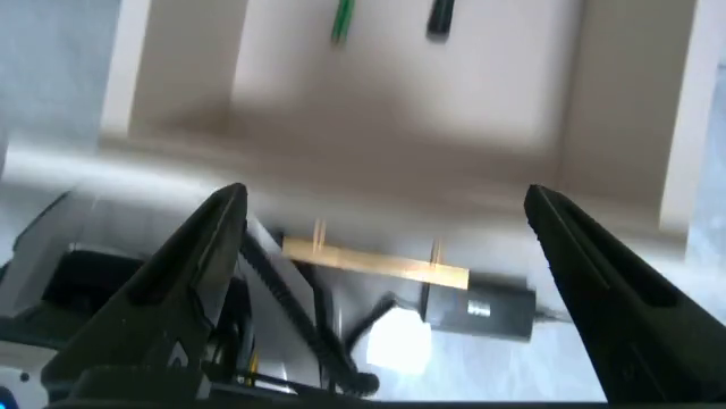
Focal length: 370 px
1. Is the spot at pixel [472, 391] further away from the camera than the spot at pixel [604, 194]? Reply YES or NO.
YES
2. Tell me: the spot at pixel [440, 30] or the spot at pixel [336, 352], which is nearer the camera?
the spot at pixel [440, 30]
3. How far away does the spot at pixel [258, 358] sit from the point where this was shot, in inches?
17.7 in
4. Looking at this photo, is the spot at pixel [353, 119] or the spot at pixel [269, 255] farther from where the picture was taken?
the spot at pixel [269, 255]
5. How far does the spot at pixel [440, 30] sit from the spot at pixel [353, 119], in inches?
5.0 in
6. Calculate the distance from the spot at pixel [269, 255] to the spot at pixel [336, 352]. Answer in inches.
5.7 in
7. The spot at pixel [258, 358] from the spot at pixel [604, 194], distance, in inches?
15.9 in
